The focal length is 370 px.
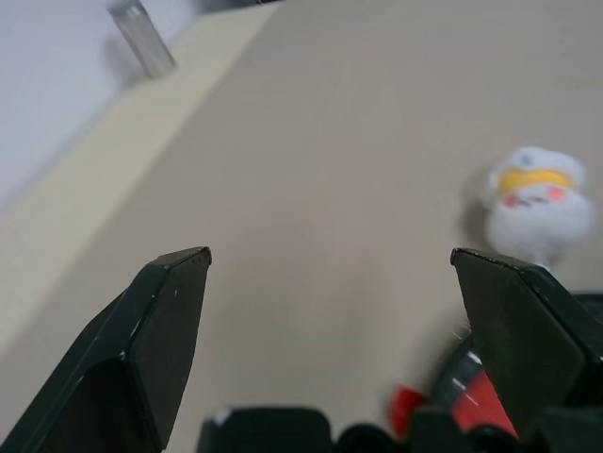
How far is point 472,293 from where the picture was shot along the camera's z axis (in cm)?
9.3

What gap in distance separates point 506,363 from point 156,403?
0.069m

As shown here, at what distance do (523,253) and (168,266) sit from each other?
8.09 inches

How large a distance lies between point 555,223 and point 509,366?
160 mm

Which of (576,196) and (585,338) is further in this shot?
(576,196)

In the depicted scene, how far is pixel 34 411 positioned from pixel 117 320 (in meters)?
0.016

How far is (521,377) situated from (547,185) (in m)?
0.174

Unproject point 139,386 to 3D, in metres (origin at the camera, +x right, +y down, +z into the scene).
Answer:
(-0.027, 0.026, 0.061)

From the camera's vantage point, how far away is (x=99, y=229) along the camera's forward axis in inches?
16.02

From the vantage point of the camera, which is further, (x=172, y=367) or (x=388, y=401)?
(x=388, y=401)

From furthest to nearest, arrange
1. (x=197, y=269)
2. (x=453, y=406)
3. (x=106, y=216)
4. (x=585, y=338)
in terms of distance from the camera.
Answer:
(x=106, y=216)
(x=453, y=406)
(x=197, y=269)
(x=585, y=338)

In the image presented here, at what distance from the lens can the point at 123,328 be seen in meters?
0.061

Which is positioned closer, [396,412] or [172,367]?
[172,367]

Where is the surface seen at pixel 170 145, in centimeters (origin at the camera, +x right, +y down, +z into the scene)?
(-16.8, -10.5, 47.5)

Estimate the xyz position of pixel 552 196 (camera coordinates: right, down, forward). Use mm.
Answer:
(138, -17, 203)

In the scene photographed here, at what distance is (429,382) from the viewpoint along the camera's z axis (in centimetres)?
19.3

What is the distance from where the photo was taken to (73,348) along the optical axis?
5.9 centimetres

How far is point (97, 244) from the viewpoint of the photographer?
389mm

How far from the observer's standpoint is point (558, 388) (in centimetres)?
6.2

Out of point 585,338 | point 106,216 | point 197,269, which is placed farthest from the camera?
point 106,216

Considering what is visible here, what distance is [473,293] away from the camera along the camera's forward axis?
93 millimetres

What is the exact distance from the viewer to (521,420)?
0.236 ft

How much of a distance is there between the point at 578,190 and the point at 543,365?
0.199 m
